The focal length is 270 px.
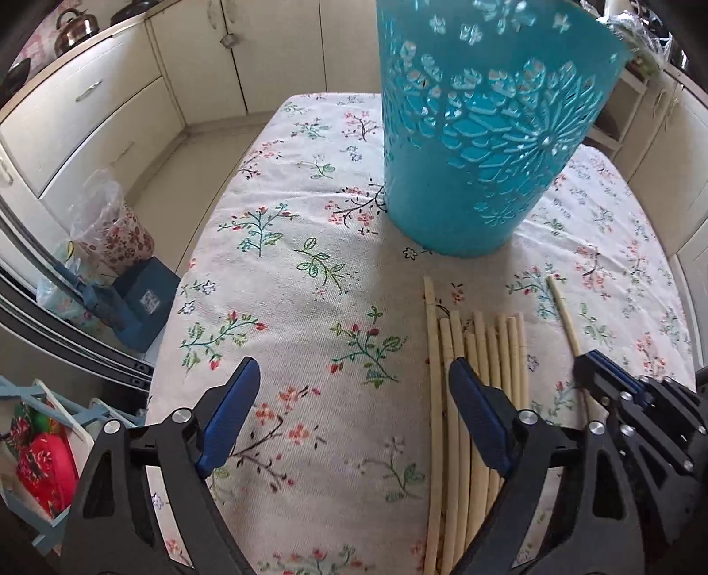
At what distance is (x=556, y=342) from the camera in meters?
0.14

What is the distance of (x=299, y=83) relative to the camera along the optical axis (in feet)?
2.76

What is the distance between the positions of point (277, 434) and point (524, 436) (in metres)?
0.11

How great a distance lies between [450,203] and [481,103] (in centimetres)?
6.0

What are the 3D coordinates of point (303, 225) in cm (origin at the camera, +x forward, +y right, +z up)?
(17.9, -3.3, 4.2)

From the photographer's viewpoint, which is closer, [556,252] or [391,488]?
[391,488]

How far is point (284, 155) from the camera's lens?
0.22 meters

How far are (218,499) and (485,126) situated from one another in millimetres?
210

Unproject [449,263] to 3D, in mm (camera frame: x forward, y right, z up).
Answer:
(166, 62, 15)

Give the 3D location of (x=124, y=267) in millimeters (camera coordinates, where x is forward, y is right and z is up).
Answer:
(627, -713, 63)

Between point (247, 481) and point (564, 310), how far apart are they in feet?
0.72

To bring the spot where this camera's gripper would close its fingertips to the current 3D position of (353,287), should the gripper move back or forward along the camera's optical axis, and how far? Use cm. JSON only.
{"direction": "forward", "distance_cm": 2.7}

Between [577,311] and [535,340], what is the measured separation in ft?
0.17

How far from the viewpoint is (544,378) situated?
0.13m

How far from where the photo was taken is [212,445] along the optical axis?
0.07 m

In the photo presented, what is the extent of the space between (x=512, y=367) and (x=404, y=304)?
74 mm

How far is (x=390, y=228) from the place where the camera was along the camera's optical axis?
0.18m

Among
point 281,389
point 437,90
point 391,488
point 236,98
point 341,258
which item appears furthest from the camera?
point 236,98

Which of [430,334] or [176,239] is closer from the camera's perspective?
[430,334]

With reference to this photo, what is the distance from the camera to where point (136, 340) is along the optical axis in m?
0.52

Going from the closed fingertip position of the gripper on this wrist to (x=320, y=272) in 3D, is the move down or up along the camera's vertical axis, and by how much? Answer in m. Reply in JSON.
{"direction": "up", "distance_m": 0.044}

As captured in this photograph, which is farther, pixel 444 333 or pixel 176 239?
pixel 176 239

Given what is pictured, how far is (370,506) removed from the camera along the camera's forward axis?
9.9 cm

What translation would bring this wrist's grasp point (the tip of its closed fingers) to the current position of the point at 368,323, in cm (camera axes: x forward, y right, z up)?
(1.6, 0.9, 1.5)

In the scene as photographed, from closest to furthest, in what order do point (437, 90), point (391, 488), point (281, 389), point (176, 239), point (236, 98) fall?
1. point (437, 90)
2. point (391, 488)
3. point (281, 389)
4. point (176, 239)
5. point (236, 98)

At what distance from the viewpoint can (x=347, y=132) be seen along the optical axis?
0.769ft

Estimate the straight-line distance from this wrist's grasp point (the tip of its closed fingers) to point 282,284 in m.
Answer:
0.06
